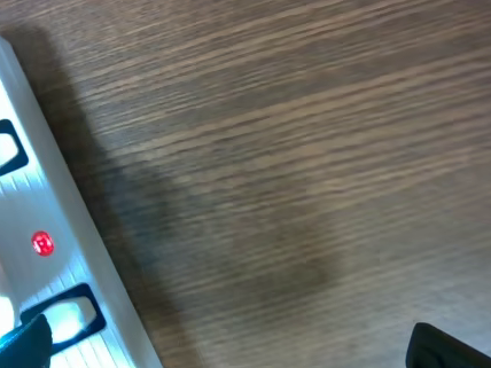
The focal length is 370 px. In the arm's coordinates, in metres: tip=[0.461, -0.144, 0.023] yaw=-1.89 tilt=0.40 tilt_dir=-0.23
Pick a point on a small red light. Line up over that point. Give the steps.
Small red light: pixel (43, 243)
Spot straight below the gripper: (232, 304)
Offset right in the image ≈ -0.056 m
Offset up in the image ≈ 0.023 m
Image right, in the arm's axes = (cos(yaw), sin(yaw)) = (cos(-1.89), sin(-1.89)) = (-0.314, -0.949)
Image up, in the arm's axes = (-sin(yaw), cos(yaw)) = (0.949, -0.314)
Move = offset right × image right + offset up × image up = -0.056 × (-0.314, -0.949) + 0.023 × (0.949, -0.314) = (0.039, 0.046) m
New position = tip + move = (0.461, -0.144) + (0.039, 0.046) = (0.500, -0.098) m
Length of the move = √(0.039² + 0.046²) = 0.060 m
Lined up to begin with (within 0.02 m)? 0.060 ≥ 0.02, so no
